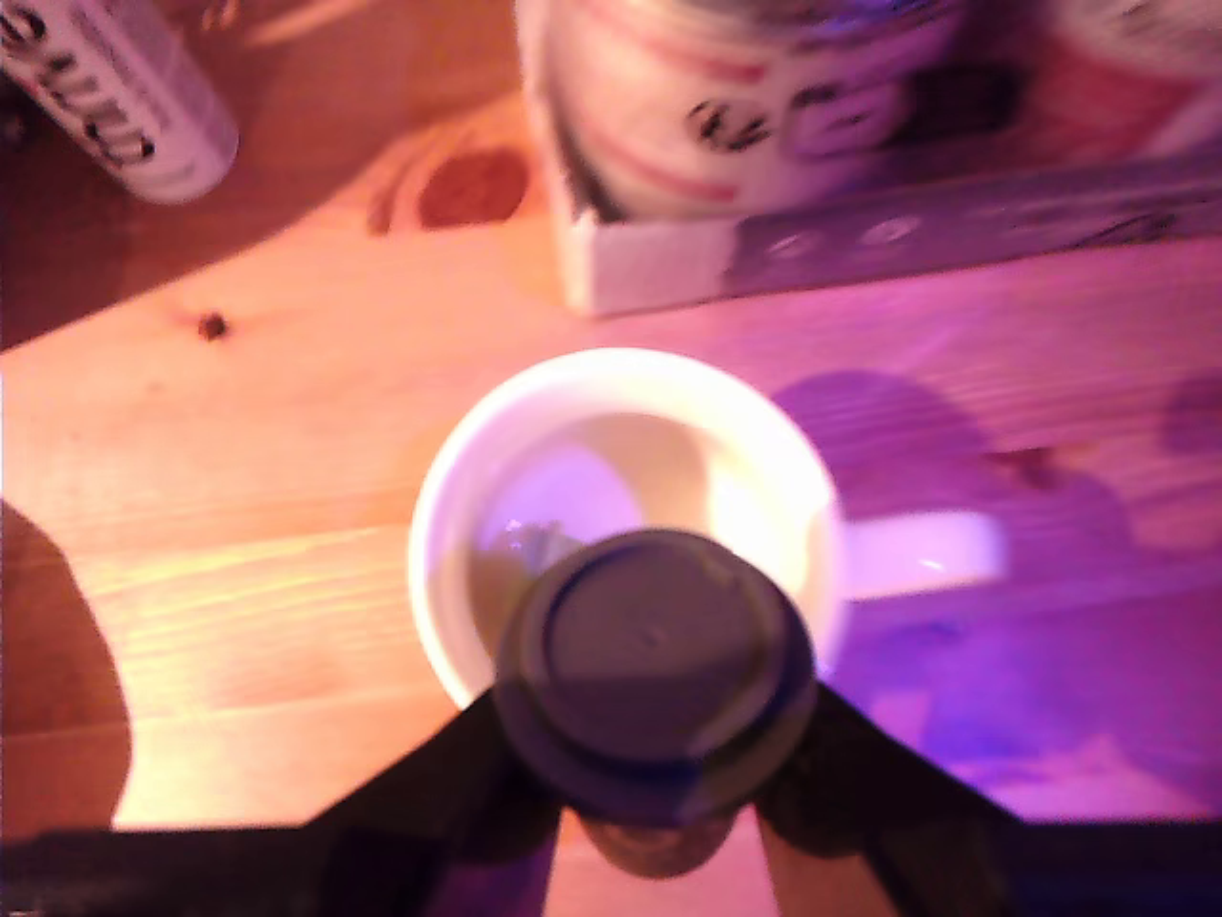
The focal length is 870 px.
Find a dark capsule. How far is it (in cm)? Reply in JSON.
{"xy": [657, 675], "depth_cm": 8.1}
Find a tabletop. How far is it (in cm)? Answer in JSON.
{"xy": [287, 499], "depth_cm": 25.7}
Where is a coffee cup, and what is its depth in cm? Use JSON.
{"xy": [611, 459], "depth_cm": 20.7}
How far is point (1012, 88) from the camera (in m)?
0.193
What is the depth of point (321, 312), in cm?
27.1
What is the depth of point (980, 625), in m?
0.245
